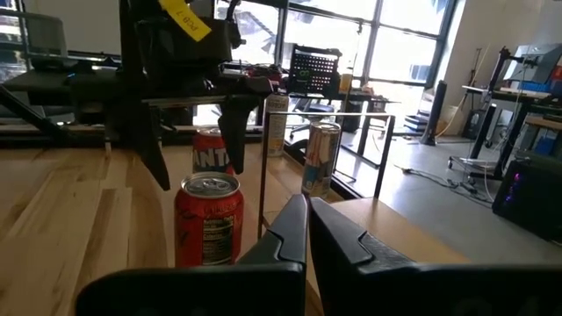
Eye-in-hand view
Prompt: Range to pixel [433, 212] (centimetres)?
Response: roughly 239.0 centimetres

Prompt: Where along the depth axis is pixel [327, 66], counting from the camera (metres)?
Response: roughly 2.520 metres

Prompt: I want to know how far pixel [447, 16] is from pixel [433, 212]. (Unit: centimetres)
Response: roughly 336.4 centimetres

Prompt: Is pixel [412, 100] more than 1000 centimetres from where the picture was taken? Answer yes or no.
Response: no

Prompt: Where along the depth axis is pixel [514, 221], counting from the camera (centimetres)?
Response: roughly 237.9 centimetres

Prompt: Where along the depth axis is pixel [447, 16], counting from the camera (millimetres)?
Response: roughly 4207 millimetres

